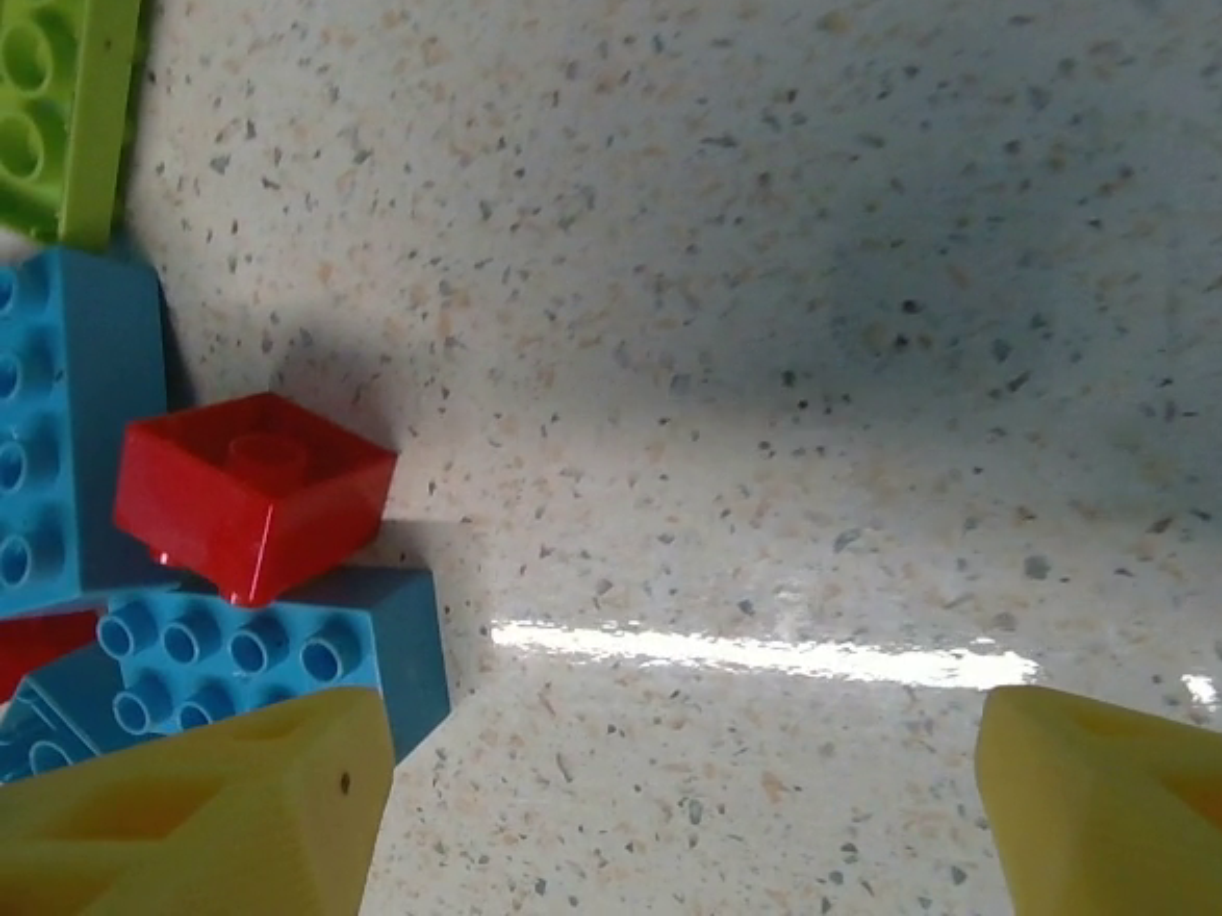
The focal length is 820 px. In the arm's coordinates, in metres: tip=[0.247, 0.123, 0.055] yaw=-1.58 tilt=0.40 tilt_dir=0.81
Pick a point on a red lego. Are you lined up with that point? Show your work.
Red lego: at (252, 494)
Going straight down, the gripper lands at: (762, 579)
Gap right in the picture: about -0.075 m
Gap up in the picture: about 0.017 m
Picture right, in the arm's axes = (cos(yaw), sin(yaw)) = (cos(-1.58), sin(-1.58)) = (-0.009, -1.000)
Picture up, in the arm's axes = (-sin(yaw), cos(yaw)) = (1.000, -0.009)
Move = gap right * picture right + gap up * picture up = -0.075 * (-0.009, -1.000) + 0.017 * (1.000, -0.009) = (0.018, 0.075) m
New position = tip + move = (0.247, 0.123) + (0.018, 0.075) = (0.265, 0.198) m
Distance to move = sqrt(0.018^2 + 0.075^2) = 0.077 m
Lined up (within 0.02 m)? 0.077 >= 0.02, so no
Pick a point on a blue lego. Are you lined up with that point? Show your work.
Blue lego: at (205, 660)
Going straight down, the gripper lands at: (762, 579)
Gap right in the picture: about -0.106 m
Gap up in the picture: about -0.021 m
Picture right, in the arm's axes = (cos(yaw), sin(yaw)) = (cos(-1.58), sin(-1.58)) = (-0.009, -1.000)
Picture up, in the arm's axes = (-sin(yaw), cos(yaw)) = (1.000, -0.009)
Move = gap right * picture right + gap up * picture up = -0.106 * (-0.009, -1.000) + (-0.021) * (1.000, -0.009) = (-0.020, 0.106) m
New position = tip + move = (0.247, 0.123) + (-0.020, 0.106) = (0.227, 0.229) m
Distance to move = sqrt((-0.020)^2 + 0.106^2) = 0.108 m
Lined up (within 0.02 m)? 0.108 >= 0.02, so no
